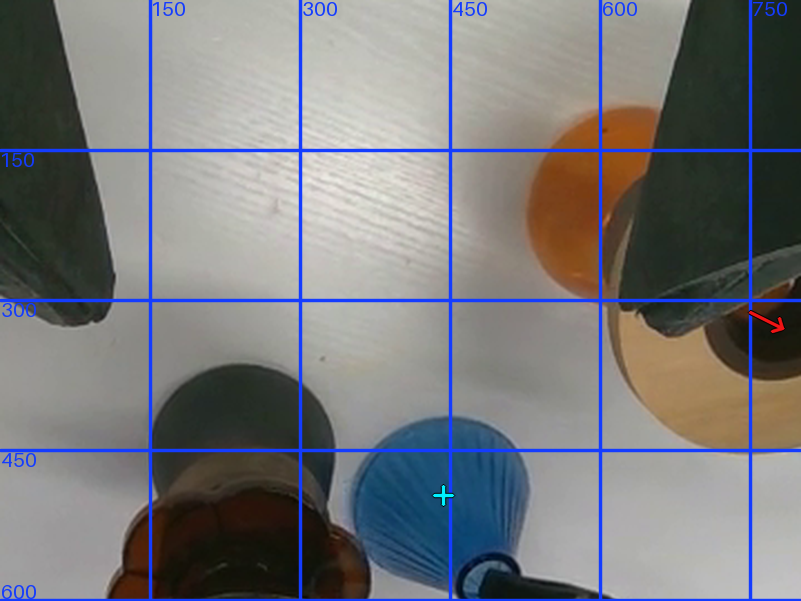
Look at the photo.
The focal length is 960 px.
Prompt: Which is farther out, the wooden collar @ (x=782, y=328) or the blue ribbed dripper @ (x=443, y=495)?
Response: blue ribbed dripper

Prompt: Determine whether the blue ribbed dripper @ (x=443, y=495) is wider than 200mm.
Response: no

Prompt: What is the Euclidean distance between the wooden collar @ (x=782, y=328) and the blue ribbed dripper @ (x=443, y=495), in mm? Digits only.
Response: 181

